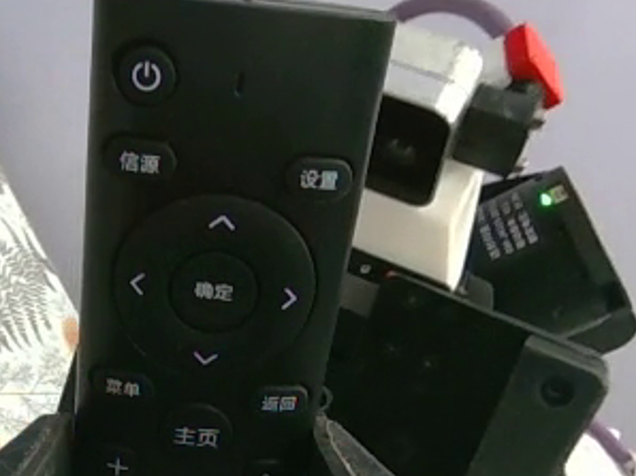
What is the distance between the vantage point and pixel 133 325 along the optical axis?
12.2cm

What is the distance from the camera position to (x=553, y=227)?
0.286m

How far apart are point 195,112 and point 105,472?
0.060 m

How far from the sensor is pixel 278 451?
0.432 feet

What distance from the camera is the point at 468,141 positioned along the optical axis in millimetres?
218

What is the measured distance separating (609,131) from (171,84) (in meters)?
0.618

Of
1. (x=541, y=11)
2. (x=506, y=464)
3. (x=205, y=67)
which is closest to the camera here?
(x=205, y=67)

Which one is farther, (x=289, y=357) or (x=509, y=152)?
(x=509, y=152)

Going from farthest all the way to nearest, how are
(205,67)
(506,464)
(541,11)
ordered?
(541,11)
(506,464)
(205,67)

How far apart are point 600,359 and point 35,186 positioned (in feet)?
2.038

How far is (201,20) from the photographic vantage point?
11.1cm

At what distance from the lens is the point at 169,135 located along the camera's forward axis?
0.376 ft

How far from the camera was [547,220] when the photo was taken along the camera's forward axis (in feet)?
0.941

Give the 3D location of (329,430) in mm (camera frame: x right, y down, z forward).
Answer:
(2, 31, 135)

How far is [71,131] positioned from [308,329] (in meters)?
0.647

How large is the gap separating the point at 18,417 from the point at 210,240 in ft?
1.640

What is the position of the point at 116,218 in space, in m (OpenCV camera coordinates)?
(-0.029, -0.003, 0.118)

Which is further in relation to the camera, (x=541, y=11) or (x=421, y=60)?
(x=541, y=11)

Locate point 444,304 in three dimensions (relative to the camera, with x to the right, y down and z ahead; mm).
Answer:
(32, 17, 222)

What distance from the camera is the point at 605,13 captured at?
0.663m

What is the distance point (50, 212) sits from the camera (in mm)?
741

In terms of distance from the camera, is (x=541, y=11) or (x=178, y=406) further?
(x=541, y=11)
